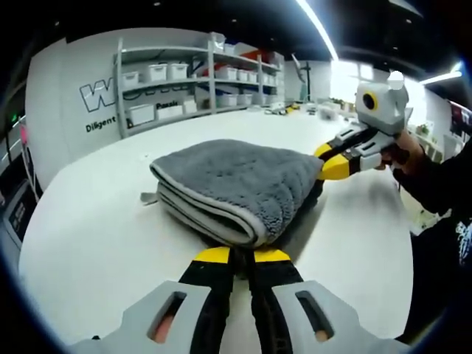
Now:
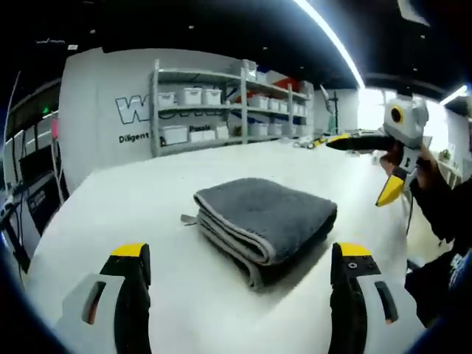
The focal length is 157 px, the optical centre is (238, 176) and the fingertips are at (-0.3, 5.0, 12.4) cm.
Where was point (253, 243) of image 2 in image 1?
[228, 216]
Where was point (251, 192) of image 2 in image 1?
[218, 154]
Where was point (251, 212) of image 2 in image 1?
[221, 177]
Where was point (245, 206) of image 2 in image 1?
[211, 171]
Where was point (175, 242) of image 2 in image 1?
[135, 227]
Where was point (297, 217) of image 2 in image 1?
[281, 179]
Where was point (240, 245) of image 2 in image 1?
[211, 222]
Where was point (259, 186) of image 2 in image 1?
[226, 146]
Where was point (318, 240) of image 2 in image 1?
[309, 205]
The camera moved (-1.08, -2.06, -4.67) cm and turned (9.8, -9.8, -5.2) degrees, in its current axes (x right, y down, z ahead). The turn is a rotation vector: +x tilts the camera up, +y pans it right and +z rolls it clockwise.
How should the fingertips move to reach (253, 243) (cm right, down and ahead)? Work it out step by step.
Match in image 1: (228, 216)
Lens distortion: small
With the camera's turn undone = (228, 216) rotated by (-9.8, 9.8, 5.2) degrees = (250, 246)
Shift in x = 250 - 253 = -3 px, too small to triangulate
Depth ≈ 15.1 cm
Right of the camera ≈ 1.5 cm
Down from the camera ≈ 6.8 cm
From the fingertips = (right, down, depth) - fingertips = (1.5, 6.8, 15.1) - (-0.3, 5.0, 12.4) = (1.8, 1.8, 2.7) cm
Between the fingers? no
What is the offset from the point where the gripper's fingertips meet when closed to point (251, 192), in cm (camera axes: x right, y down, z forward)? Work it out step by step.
Match in image 1: (218, 154)
Lens distortion: too large to triangulate
Depth ≈ 25.0 cm
Right of the camera = (x - centre x) · depth / focal length = (251 - 238) · 25.0 / 157 = 2.1 cm
Down from the camera = (y - centre y) · depth / focal length = (192 - 176) · 25.0 / 157 = 2.5 cm
From the fingertips = (right, down, depth) - fingertips = (2.1, 2.5, 25.0) - (-0.3, 5.0, 12.4) = (2.4, -2.5, 12.6) cm
Between the fingers? no
